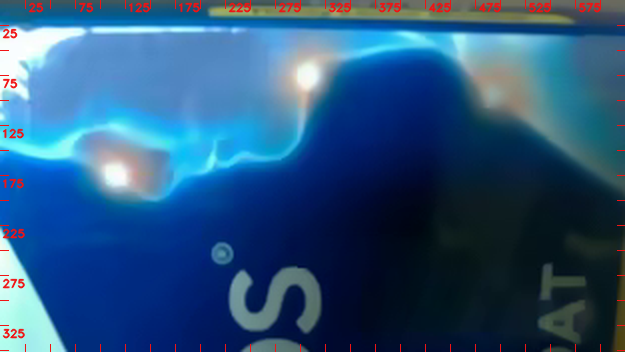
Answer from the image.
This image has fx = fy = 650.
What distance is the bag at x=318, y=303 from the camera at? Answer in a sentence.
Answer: That's 6 centimetres.
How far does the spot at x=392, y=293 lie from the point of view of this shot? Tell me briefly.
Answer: Approximately 6 centimetres.
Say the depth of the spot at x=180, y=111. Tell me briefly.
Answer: Looks like 5 centimetres.
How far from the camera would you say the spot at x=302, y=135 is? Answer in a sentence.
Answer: I'd estimate 6 centimetres.
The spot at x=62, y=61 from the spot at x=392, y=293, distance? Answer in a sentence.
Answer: It's about 3 centimetres.
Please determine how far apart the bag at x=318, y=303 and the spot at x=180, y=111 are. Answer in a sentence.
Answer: The distance is about 2 centimetres.
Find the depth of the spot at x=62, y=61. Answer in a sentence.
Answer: The spot at x=62, y=61 sits about 5 centimetres away.
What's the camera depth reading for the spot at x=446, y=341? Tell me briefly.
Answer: Looks like 6 centimetres.
